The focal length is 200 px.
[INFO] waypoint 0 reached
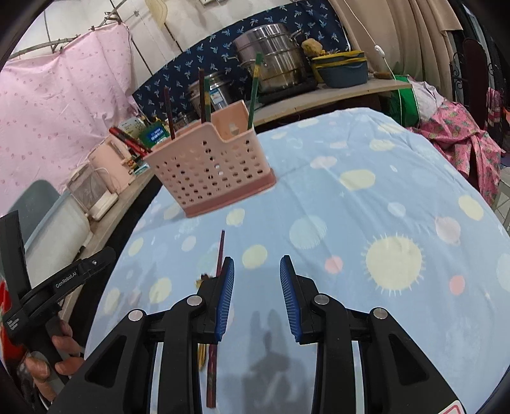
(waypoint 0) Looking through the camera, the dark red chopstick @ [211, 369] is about 0.14 metres away.
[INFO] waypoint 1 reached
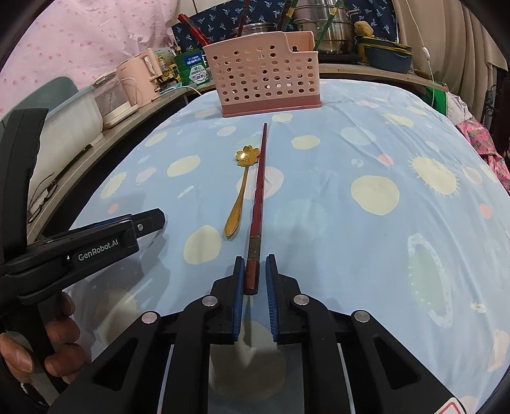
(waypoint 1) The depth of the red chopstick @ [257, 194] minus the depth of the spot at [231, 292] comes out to 0.08 metres.
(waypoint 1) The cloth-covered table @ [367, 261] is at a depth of 0.11 metres.
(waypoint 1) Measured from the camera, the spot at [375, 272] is 0.10 metres away.
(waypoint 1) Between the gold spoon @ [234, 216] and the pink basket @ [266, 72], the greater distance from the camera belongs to the pink basket.
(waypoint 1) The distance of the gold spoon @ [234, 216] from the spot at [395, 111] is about 0.34 metres.
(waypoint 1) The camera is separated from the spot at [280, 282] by 0.09 metres.
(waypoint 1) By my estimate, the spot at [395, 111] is 0.25 metres from the camera.
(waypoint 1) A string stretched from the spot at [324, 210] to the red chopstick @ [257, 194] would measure 0.06 metres.
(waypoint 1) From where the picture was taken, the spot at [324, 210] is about 0.14 metres away.
